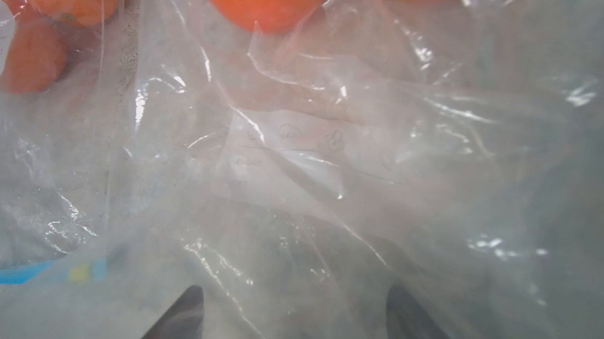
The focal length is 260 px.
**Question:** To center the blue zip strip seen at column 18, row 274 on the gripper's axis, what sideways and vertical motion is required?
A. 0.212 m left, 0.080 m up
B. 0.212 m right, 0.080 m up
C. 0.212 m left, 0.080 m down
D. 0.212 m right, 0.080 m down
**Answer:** C

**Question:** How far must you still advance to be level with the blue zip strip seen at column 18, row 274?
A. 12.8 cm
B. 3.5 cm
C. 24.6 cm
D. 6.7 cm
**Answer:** D

